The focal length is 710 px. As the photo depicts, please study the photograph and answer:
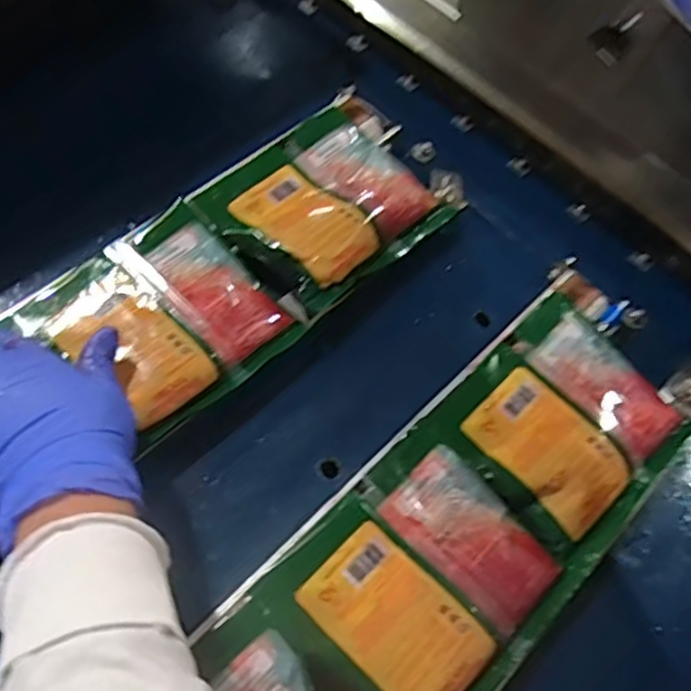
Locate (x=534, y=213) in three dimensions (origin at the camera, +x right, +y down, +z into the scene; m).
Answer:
(0.155, -0.108, 0.584)

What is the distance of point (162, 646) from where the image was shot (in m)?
0.253

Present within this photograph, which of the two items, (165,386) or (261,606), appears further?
(165,386)

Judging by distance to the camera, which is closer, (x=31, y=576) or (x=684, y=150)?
(x=31, y=576)

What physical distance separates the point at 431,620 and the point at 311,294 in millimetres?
227

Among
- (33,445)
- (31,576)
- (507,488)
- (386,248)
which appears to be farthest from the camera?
(386,248)

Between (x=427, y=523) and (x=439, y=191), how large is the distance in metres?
0.268

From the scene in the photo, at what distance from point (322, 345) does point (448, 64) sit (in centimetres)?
27.8

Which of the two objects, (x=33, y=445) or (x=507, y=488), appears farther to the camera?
(x=507, y=488)

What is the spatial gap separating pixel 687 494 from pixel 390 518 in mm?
206

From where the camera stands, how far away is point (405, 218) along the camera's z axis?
532 millimetres

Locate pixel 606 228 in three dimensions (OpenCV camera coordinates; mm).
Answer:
(216, -97, 589)

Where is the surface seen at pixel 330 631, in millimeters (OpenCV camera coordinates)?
(-8, 154, 383)

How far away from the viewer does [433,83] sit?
636mm

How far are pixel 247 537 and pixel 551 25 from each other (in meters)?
0.463

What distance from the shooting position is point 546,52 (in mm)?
594

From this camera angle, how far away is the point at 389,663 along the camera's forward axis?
376 millimetres

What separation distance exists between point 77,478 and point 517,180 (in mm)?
438

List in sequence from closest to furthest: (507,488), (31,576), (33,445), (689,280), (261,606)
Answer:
(31,576), (33,445), (261,606), (507,488), (689,280)

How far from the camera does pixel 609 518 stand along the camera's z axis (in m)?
0.449

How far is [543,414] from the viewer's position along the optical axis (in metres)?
0.458

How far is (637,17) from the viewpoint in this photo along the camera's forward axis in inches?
20.79

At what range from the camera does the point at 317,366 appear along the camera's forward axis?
0.488 m
